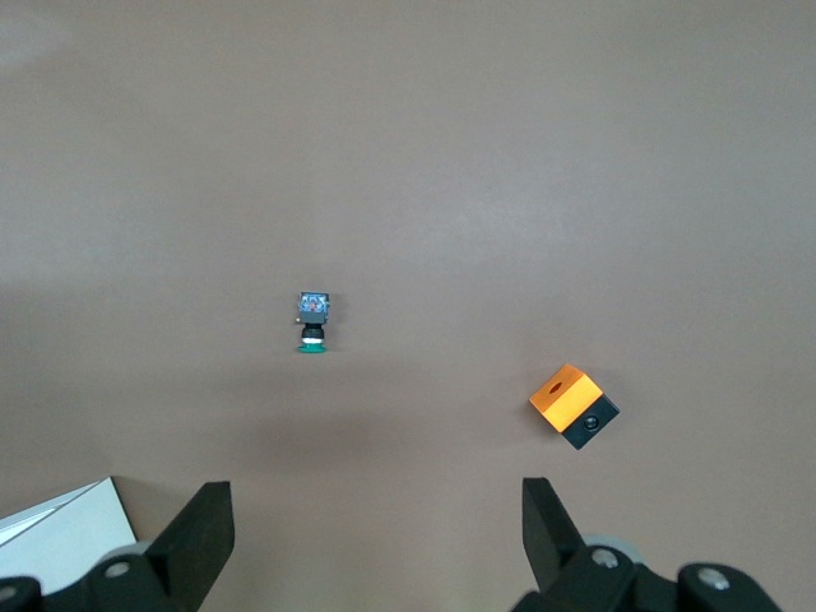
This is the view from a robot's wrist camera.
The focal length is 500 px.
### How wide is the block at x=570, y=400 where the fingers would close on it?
~89mm

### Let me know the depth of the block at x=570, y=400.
~593mm

